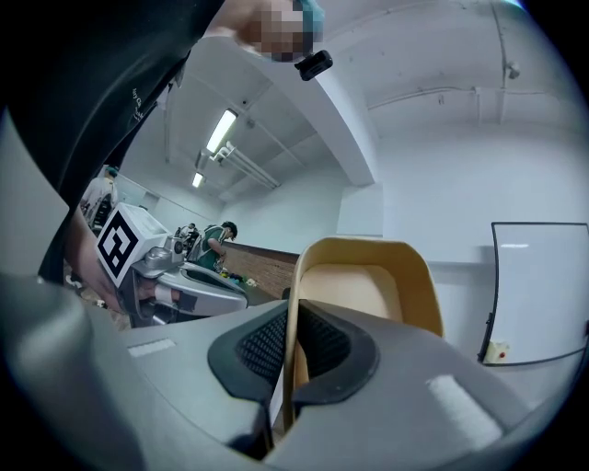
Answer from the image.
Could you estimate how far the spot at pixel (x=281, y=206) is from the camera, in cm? 264.3 cm.
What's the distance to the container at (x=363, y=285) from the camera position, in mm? 136 mm.
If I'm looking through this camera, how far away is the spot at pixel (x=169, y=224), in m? 4.196 m.
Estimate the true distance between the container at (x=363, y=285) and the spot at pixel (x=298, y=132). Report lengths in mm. 2631 mm.
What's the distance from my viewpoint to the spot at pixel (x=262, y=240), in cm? 258.0 cm.
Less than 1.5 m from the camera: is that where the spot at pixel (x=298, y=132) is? No.
